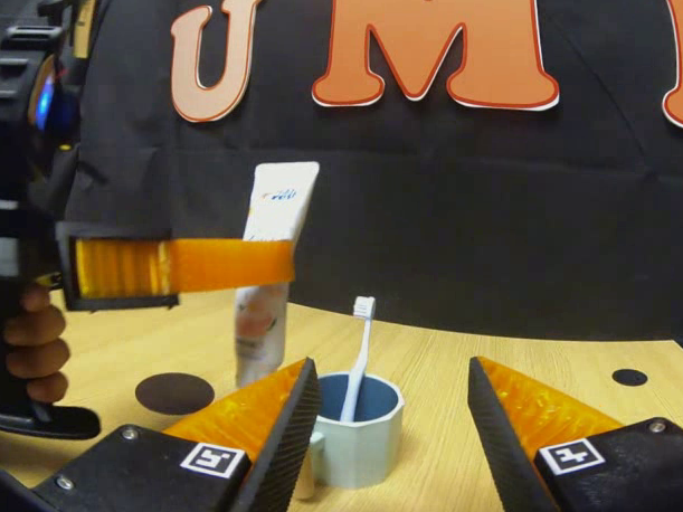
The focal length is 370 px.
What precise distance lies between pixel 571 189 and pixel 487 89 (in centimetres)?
17.3

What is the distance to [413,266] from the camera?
0.51m

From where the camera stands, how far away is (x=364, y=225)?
0.51 m

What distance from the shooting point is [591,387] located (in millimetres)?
330

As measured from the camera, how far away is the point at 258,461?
0.08m

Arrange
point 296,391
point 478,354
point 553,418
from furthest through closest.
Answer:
point 478,354 > point 296,391 > point 553,418

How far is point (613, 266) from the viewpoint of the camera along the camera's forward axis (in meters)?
0.38

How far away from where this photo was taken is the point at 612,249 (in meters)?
0.37

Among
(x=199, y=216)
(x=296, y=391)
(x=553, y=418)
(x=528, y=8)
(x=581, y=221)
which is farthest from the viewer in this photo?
(x=199, y=216)

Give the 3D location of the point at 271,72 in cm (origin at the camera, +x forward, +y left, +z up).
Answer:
(46.7, 11.6, 30.8)

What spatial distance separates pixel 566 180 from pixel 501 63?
0.592ft

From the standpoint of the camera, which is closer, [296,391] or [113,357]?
[296,391]

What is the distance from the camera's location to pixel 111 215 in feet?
2.18

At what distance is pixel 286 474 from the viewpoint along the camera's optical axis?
92 mm

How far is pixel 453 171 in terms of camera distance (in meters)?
0.42

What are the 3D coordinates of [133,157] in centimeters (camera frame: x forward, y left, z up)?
(63.3, 44.5, 21.4)

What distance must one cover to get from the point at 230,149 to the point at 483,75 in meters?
0.42

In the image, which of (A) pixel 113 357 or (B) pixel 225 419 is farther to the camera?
(A) pixel 113 357

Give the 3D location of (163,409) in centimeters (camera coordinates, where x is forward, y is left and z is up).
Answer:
(30.9, 18.9, -18.7)

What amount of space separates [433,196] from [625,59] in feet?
1.07

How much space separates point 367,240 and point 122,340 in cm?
40.4

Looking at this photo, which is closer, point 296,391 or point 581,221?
point 296,391

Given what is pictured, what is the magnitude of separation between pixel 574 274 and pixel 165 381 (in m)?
0.53
